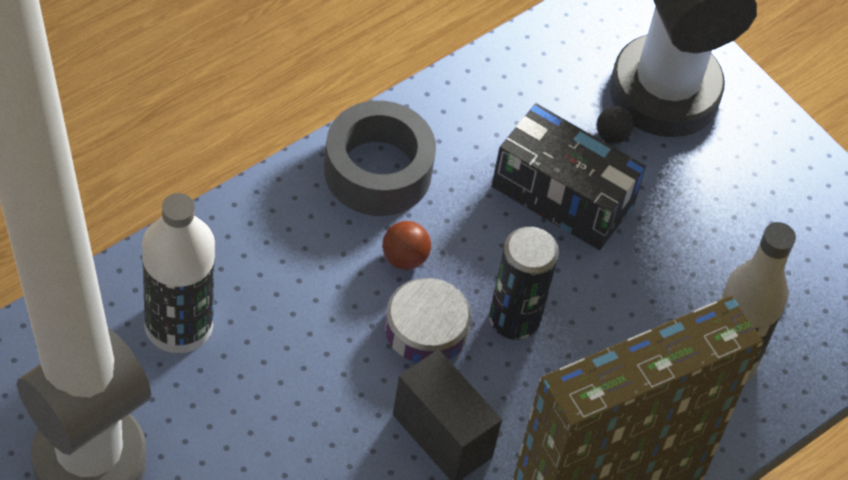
**To pick up the can at (523, 283), how wide is it across?**
0.05 m

**How wide is the box at (567, 176), for grasping purposes?**
0.10 m

**Please tell me how long the box at (567, 176) is.**
0.15 m

**How wide is the ball at (406, 245) where the fingers would close on it?**
0.05 m

**Depth to the box at (567, 176), please.**
2.22 m

